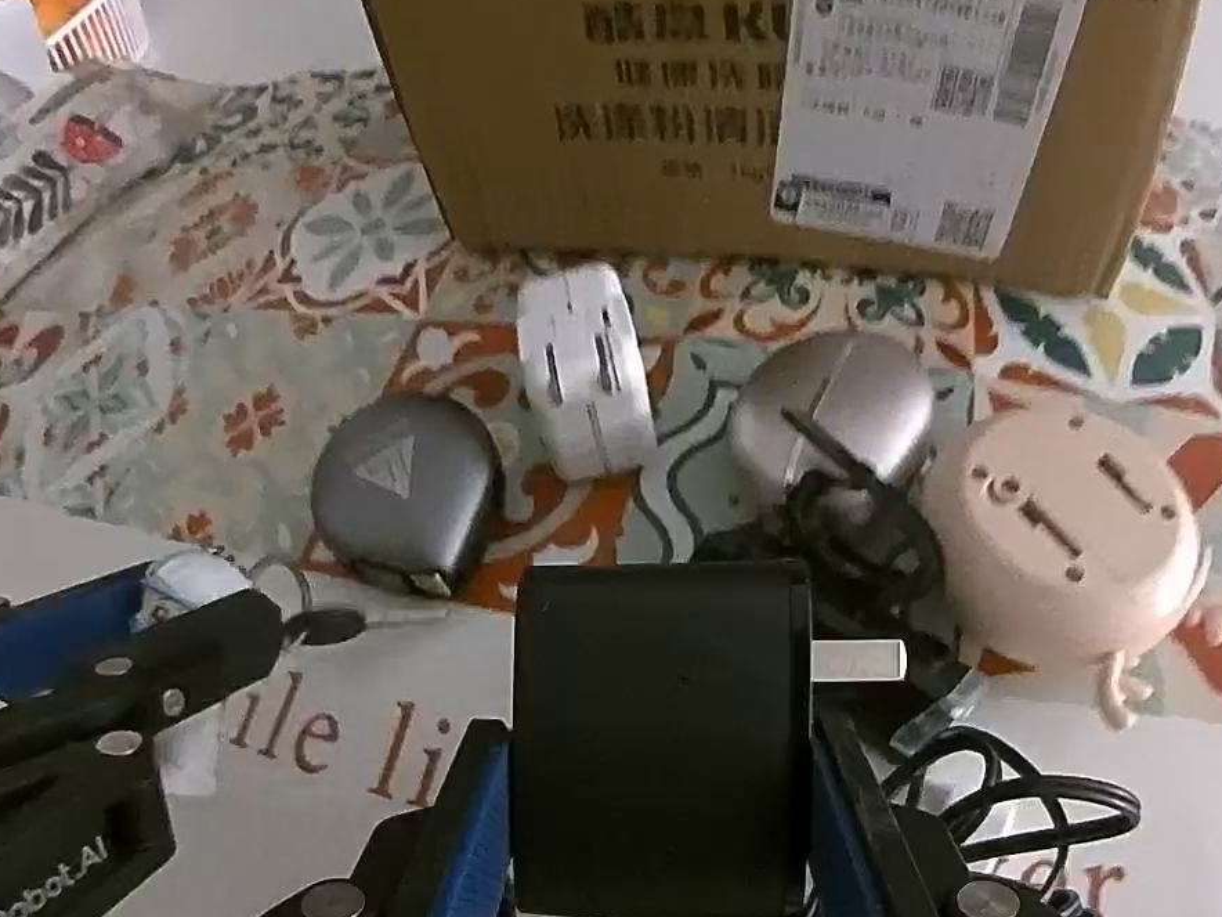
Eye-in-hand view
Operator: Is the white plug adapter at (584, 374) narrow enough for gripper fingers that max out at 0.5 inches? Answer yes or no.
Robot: no
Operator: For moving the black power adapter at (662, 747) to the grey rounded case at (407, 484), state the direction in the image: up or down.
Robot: up
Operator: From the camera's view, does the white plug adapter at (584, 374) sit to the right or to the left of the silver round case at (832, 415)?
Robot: left
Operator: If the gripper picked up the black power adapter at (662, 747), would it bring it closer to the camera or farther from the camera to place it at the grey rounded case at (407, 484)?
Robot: farther
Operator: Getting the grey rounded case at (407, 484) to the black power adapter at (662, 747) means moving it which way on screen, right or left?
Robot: right
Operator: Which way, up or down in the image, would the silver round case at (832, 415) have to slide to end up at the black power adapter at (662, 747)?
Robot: down
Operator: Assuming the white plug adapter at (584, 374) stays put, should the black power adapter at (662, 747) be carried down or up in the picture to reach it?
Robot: up
